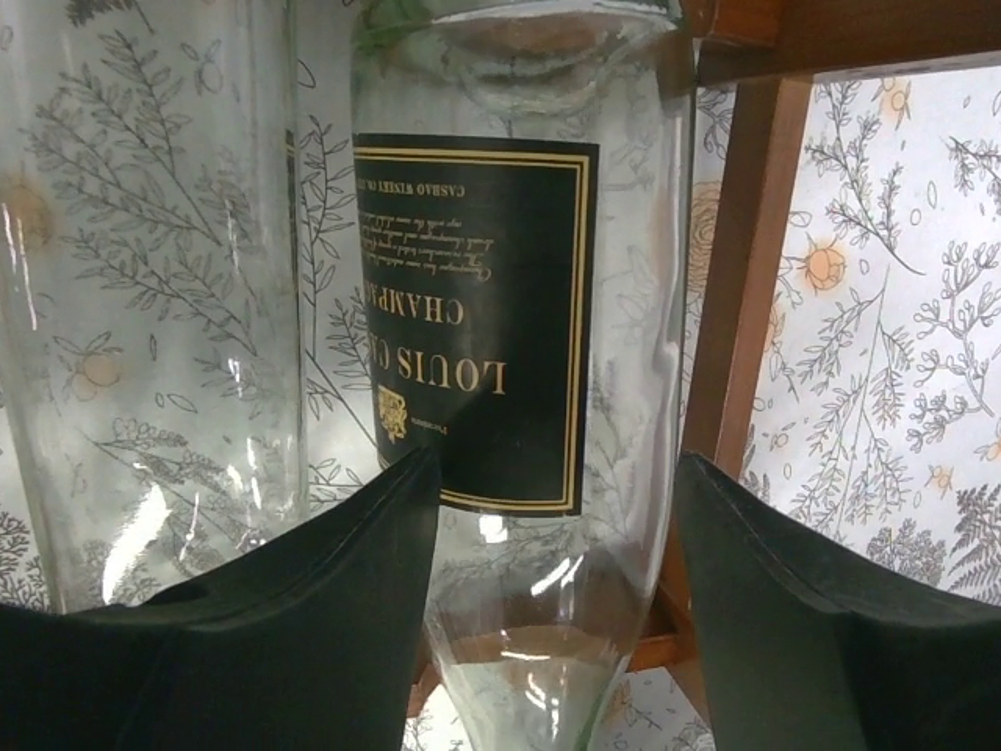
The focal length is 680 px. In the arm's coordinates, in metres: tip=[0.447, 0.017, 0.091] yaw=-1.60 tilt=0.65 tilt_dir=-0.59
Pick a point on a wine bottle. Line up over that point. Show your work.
Wine bottle: pixel (476, 313)
Spot straight below the gripper: (546, 450)
Offset right in the picture: about -0.014 m
Offset up in the picture: about 0.033 m
Picture right, in the arm's axes = (cos(yaw), sin(yaw)) = (cos(-1.60), sin(-1.60)) = (-0.029, -1.000)
Picture up, in the arm's axes = (-sin(yaw), cos(yaw)) = (1.000, -0.029)
Move = offset right * picture right + offset up * picture up = -0.014 * (-0.029, -1.000) + 0.033 * (1.000, -0.029) = (0.033, 0.013) m
Goal = tip + move = (0.447, 0.017) + (0.033, 0.013) = (0.480, 0.030) m
Length of the move = sqrt(0.033^2 + 0.013^2) = 0.035 m
Lined up before moving (within 0.02 m)? 0.035 >= 0.02, so no
